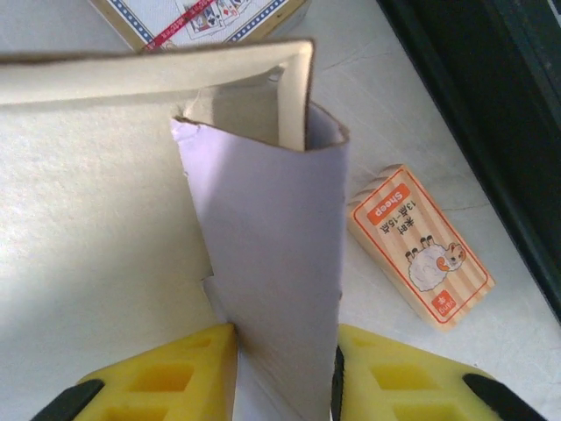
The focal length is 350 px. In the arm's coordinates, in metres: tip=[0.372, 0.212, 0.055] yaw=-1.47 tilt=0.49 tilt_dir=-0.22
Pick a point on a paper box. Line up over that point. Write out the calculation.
Paper box: at (108, 254)
Going straight down, the gripper lands at: (281, 341)
Error right in the image: about -0.056 m
Error up in the image: about 0.021 m
Image right, in the arm's axes = (cos(yaw), sin(yaw)) = (cos(-1.47), sin(-1.47)) = (0.101, -0.995)
Image up, in the arm's axes = (-sin(yaw), cos(yaw)) = (0.995, 0.101)
Move = error right * image right + error up * image up = -0.056 * (0.101, -0.995) + 0.021 * (0.995, 0.101) = (0.015, 0.058) m
Goal = tip + move = (0.372, 0.212) + (0.015, 0.058) = (0.387, 0.270) m
Distance to move = sqrt(0.015^2 + 0.058^2) = 0.060 m
Lined up before the move (within 0.02 m)? 0.060 >= 0.02, so no
